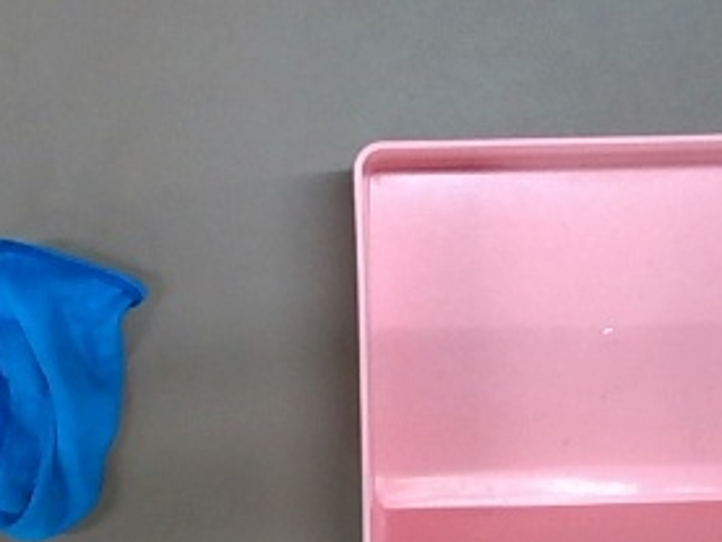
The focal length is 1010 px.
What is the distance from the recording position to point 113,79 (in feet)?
2.04

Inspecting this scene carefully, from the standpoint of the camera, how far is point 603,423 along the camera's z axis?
64.6cm

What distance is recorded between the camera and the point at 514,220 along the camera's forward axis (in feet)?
2.08

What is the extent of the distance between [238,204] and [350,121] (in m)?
0.09

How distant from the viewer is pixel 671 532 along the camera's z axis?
1.991 feet

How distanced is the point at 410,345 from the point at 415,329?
0.01 m

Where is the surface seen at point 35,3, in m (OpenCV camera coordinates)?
(-0.200, -0.164, 0.616)

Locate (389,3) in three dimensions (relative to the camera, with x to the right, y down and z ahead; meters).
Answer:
(0.017, -0.162, 0.621)

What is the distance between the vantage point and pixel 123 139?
0.62 m

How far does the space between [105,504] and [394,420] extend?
0.643ft

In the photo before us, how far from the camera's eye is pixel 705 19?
0.63m

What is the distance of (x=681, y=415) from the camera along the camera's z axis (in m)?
0.65

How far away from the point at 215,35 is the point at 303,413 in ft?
0.79

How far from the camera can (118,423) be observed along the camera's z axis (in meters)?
0.64

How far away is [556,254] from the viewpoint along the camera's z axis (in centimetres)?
63.7

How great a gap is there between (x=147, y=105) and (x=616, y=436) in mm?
362

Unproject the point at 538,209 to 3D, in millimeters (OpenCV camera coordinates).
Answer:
(109, -38, 635)

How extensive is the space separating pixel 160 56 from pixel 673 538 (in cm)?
42.4
